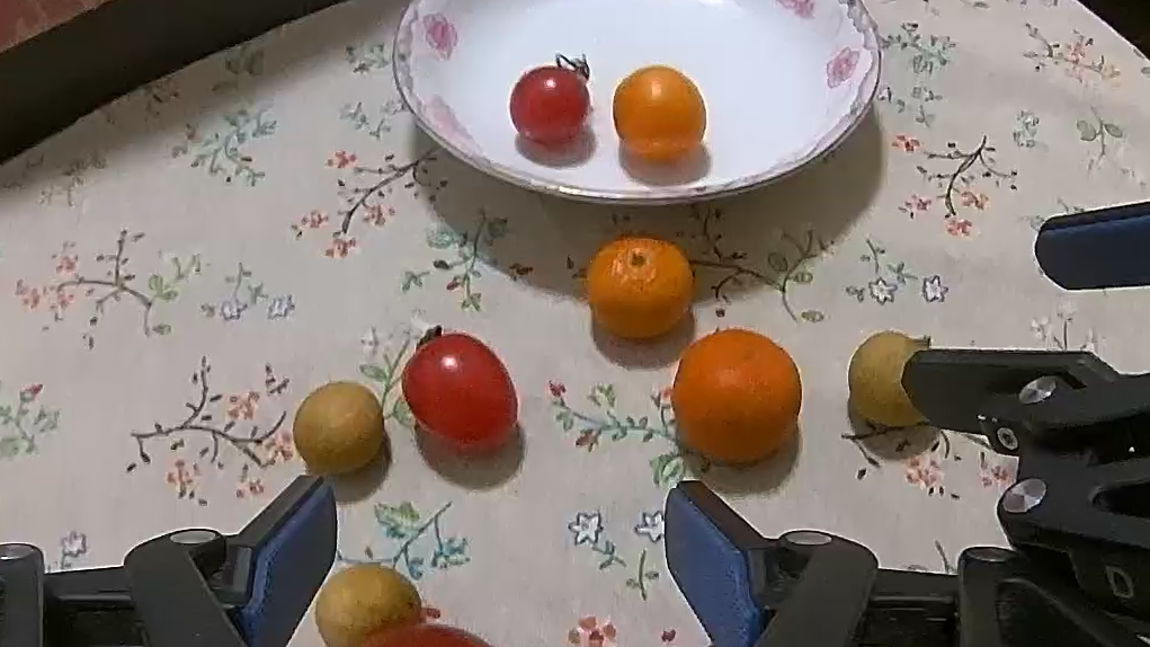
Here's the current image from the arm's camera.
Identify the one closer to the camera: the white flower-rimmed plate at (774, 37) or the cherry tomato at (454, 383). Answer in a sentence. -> From the camera's viewpoint, the closer of the white flower-rimmed plate at (774, 37) and the cherry tomato at (454, 383) is the cherry tomato.
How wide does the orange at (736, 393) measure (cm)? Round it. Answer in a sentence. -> Edge to edge, the orange at (736, 393) spans 4cm.
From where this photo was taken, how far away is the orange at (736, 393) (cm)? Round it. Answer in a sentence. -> The orange at (736, 393) lies at roughly 22cm from the camera.
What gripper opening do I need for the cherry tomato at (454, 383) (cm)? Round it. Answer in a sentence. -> A grasp on the cherry tomato at (454, 383) requires a jaw opening of about 3cm.
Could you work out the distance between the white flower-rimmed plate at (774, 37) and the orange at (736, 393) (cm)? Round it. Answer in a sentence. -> The straight-line distance between the white flower-rimmed plate at (774, 37) and the orange at (736, 393) is 18cm.
